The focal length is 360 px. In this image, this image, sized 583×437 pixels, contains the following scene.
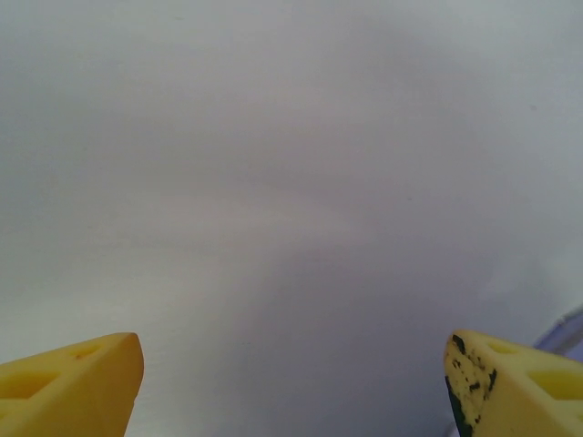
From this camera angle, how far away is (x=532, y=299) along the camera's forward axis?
31.0 centimetres

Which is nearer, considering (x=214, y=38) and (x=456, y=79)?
(x=214, y=38)

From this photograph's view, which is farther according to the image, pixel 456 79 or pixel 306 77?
pixel 456 79

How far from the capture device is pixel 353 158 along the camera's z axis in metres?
0.22

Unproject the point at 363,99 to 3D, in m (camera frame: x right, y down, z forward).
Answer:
(0.049, -0.077, 0.232)

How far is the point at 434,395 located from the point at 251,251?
159 mm

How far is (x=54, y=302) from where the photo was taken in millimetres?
131

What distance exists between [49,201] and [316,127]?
0.454ft

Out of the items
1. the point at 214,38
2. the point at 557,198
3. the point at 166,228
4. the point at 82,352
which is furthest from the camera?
the point at 557,198

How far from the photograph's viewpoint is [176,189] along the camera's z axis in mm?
161

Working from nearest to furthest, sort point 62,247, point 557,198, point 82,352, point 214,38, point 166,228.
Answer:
point 82,352, point 62,247, point 166,228, point 214,38, point 557,198

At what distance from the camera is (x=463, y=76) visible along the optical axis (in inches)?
11.83

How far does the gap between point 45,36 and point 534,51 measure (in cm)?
44.9

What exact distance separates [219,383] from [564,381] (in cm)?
13.0

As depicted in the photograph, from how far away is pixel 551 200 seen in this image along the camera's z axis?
355 mm

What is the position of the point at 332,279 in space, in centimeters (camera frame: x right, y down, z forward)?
(2.5, 3.4, 20.0)

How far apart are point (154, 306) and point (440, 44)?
29.0 centimetres

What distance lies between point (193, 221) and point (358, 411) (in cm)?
13.8

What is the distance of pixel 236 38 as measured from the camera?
188 millimetres

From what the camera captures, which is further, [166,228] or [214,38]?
[214,38]

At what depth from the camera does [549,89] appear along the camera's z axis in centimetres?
38.9

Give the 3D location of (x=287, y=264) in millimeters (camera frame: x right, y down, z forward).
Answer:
(0, 24, 186)

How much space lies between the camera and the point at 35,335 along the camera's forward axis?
0.417ft
